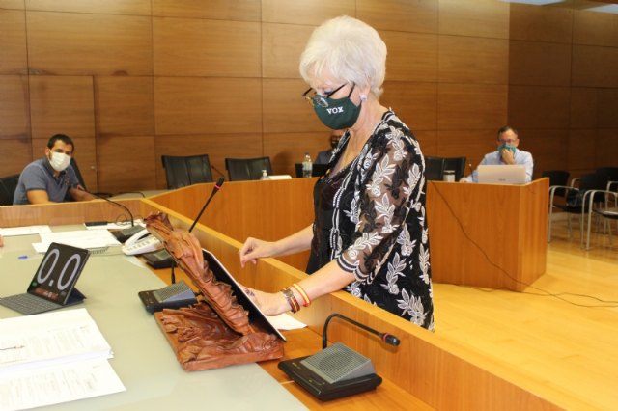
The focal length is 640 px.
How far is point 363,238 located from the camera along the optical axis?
155cm

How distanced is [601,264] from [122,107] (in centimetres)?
508

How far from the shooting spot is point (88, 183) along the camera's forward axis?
6.76 metres

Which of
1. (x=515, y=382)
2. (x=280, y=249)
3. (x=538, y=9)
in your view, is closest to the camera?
(x=515, y=382)

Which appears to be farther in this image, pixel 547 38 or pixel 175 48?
pixel 547 38

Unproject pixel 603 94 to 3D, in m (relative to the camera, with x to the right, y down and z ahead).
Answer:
(4.47, -1.69, 9.78)

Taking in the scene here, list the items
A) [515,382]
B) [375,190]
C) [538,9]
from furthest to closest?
1. [538,9]
2. [375,190]
3. [515,382]

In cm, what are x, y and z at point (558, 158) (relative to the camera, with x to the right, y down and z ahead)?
(369, -69, 951)

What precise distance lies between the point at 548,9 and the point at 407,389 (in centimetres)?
917

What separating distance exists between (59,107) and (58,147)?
1805mm

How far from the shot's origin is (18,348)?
1.46 m

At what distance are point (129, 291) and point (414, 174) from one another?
1.04m

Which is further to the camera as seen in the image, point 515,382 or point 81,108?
point 81,108

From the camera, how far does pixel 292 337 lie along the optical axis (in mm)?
1641

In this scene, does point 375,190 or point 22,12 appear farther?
point 22,12

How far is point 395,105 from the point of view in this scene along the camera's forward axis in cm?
833

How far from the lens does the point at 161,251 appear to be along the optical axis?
2.64m

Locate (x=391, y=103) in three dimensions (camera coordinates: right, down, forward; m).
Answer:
(1.07, -1.32, 8.32)

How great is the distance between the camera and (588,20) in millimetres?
9547

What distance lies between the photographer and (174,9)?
6.98m

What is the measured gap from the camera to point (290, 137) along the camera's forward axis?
780 centimetres

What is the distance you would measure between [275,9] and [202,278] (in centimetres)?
661

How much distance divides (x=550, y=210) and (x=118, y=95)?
510 centimetres
